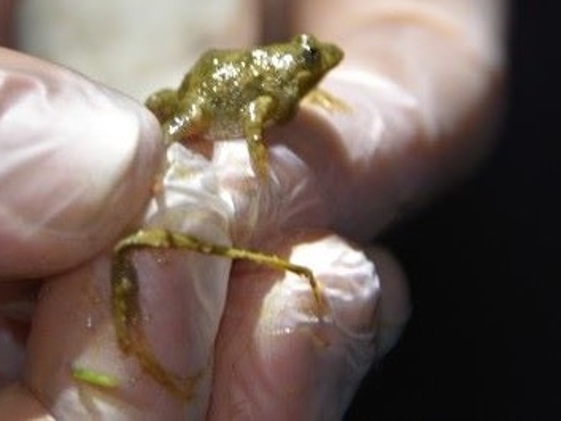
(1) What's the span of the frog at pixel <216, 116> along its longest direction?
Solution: ~3.7 cm
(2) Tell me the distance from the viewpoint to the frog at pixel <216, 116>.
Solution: ~18.1 cm
